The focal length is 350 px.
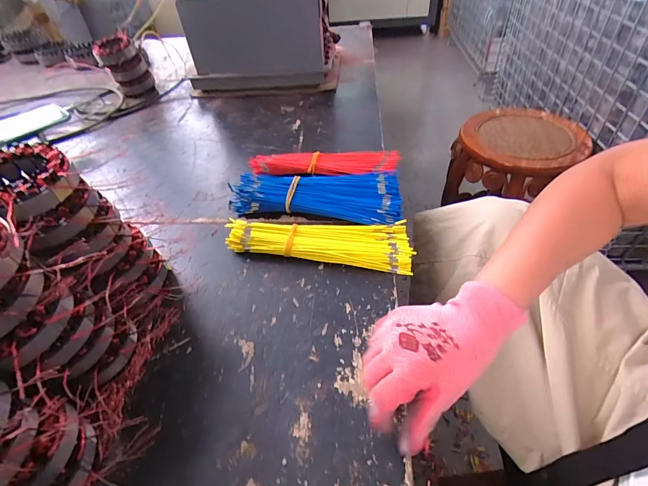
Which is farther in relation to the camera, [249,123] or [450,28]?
[450,28]

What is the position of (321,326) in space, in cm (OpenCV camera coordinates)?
(-0.3, 9.3, 38.9)

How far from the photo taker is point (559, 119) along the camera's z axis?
99.9 cm

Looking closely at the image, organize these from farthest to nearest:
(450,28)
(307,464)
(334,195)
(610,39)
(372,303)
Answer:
(450,28) > (610,39) > (334,195) > (372,303) > (307,464)

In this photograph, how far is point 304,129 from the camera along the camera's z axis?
2.303ft

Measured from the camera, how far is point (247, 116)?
2.473 ft

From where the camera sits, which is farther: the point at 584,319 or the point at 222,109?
the point at 222,109

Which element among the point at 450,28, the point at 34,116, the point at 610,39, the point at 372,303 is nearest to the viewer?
the point at 372,303

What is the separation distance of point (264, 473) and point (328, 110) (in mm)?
640

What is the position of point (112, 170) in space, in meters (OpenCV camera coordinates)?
(-0.387, -0.133, 0.642)

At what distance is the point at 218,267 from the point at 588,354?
453 millimetres

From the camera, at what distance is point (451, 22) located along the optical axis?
2199 mm

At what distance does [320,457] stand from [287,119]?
0.624m

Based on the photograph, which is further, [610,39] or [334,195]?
[610,39]

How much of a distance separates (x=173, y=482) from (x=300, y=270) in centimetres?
24.6

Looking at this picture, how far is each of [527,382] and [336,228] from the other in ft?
0.965

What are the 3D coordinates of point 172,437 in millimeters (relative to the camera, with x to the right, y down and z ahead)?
(-141, 181, 327)

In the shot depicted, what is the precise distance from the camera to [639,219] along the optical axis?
1.073 feet

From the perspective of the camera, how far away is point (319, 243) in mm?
452

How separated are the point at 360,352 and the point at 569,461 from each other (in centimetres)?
24.5

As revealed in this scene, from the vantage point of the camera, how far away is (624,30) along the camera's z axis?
2.610ft

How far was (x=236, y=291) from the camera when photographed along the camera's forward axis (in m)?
0.434

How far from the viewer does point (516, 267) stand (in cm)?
30.6
